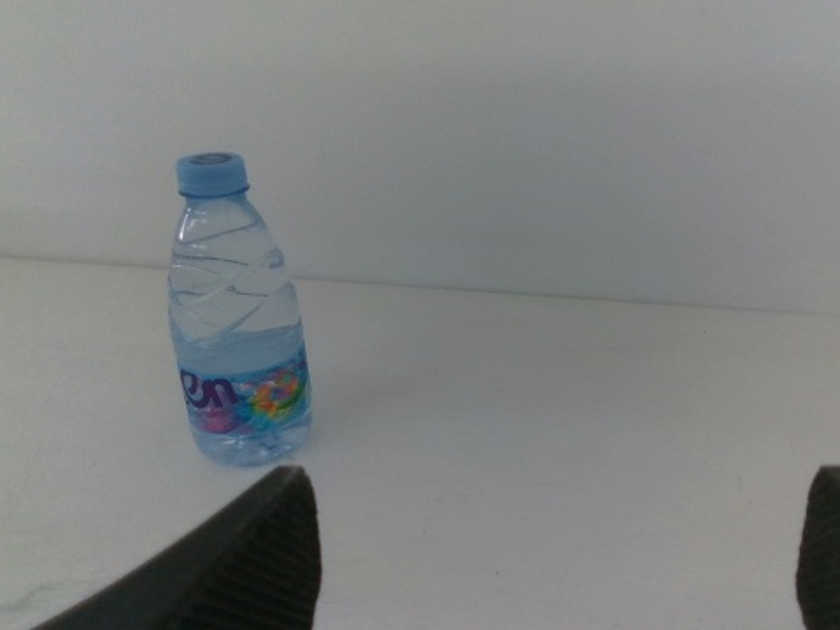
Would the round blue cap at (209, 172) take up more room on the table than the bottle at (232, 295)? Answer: no
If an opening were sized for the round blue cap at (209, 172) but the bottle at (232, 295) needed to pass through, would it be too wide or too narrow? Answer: too narrow
